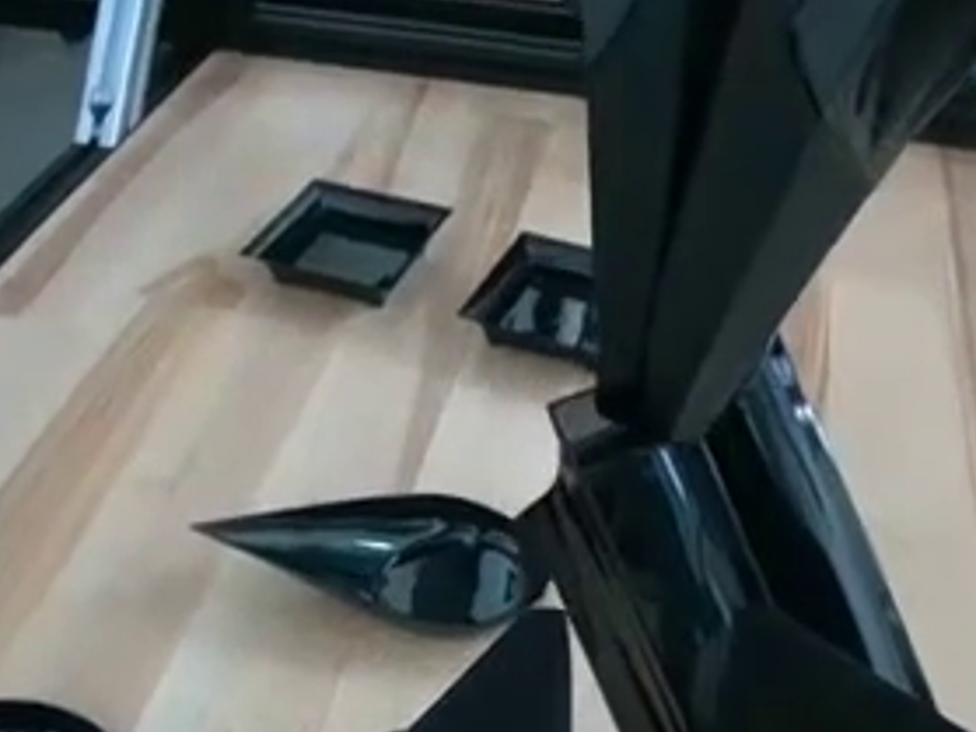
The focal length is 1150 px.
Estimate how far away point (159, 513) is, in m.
0.347
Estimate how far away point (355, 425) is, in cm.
38.2
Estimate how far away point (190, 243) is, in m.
0.457
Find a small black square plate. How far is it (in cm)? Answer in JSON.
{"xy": [337, 243], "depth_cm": 45.0}
